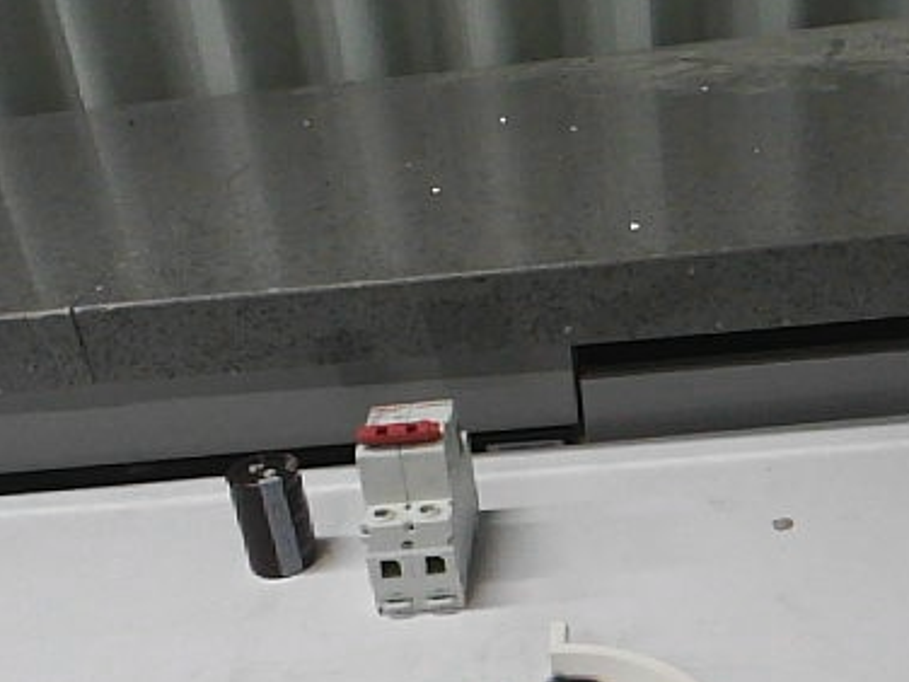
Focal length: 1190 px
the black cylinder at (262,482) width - 0.029 m
